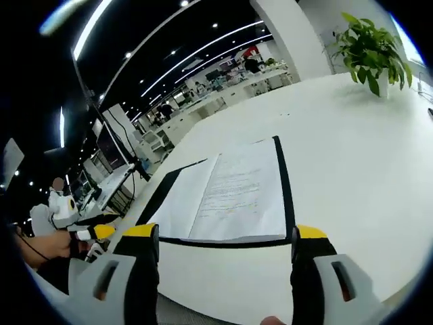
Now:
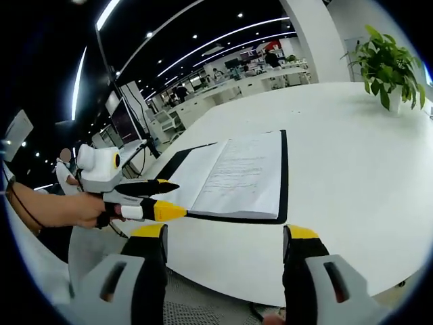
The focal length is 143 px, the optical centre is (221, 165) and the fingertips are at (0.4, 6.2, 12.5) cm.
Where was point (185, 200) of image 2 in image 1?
[181, 229]
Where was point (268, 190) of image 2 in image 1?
[271, 208]
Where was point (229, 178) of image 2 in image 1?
[225, 198]
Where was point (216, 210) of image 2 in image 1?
[216, 237]
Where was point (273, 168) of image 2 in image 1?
[272, 182]
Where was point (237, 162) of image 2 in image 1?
[232, 179]
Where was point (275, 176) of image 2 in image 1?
[276, 190]
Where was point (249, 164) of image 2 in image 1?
[245, 179]
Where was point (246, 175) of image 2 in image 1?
[243, 192]
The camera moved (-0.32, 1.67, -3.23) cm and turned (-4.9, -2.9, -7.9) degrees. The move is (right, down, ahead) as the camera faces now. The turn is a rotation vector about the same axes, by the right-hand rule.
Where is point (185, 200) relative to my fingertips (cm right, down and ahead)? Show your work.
In image 1: (181, 229)
Lens distortion: small
Without the rotation = (181, 229) rotated by (4.9, 2.9, 7.9) degrees = (183, 209)
Shift in y = 209 - 200 = 9 px, too small to triangulate
Depth ~ 34.1 cm
Right of the camera ~ -9.0 cm
Down from the camera ~ 8.8 cm
Offset = (right, down, depth) - fingertips = (-9.0, 8.8, 34.1) - (0.4, 6.2, 12.5) = (-9.4, 2.6, 21.6) cm
Between the fingers? no
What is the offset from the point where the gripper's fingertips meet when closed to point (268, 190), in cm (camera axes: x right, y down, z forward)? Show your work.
In image 1: (271, 208)
Lens distortion: too large to triangulate
Depth ~ 25.7 cm
Right of the camera ~ 8.8 cm
Down from the camera ~ 4.7 cm
Offset = (right, down, depth) - fingertips = (8.8, 4.7, 25.7) - (0.4, 6.2, 12.5) = (8.4, -1.5, 13.2) cm
Between the fingers? no
